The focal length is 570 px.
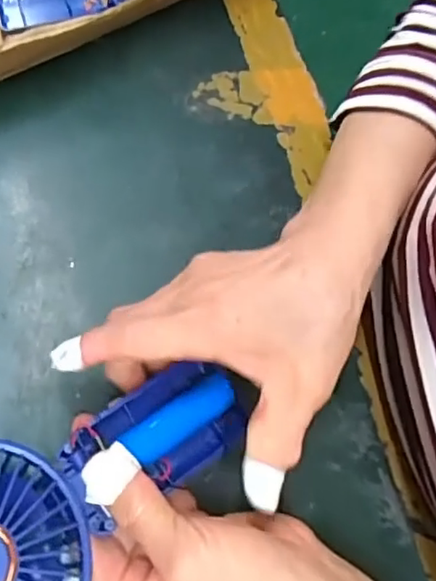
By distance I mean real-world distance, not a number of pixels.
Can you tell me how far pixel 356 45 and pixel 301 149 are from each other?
1.524m

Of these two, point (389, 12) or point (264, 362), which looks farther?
point (389, 12)

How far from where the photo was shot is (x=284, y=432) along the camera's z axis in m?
0.273

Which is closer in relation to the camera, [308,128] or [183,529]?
[183,529]

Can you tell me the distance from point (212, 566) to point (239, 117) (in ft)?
0.860

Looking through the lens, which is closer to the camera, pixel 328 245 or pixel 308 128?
pixel 328 245

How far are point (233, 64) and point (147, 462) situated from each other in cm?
26.9

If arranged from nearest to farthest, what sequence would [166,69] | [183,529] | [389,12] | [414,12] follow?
[183,529] → [414,12] → [166,69] → [389,12]

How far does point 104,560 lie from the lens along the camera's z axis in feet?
0.887

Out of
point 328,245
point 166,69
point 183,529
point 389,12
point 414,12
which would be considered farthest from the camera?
point 389,12

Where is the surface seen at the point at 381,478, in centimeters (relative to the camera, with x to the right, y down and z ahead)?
(7.9, 9.0, 35.5)

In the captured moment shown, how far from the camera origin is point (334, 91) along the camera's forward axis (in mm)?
1735

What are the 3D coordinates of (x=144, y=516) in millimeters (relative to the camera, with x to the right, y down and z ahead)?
(-33, 87, 257)

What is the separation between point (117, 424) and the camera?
29.6 centimetres

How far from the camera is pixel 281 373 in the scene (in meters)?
0.270

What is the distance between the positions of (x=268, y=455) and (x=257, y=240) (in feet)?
0.458

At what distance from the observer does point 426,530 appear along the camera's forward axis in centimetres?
35.4

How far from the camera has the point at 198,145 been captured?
0.376 m

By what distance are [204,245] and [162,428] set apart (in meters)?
0.113

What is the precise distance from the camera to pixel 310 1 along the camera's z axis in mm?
1557

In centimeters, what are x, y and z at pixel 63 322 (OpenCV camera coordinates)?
(-8.9, 1.7, 33.1)

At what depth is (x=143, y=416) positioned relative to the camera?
0.986 feet

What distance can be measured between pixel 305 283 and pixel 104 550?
0.143 meters
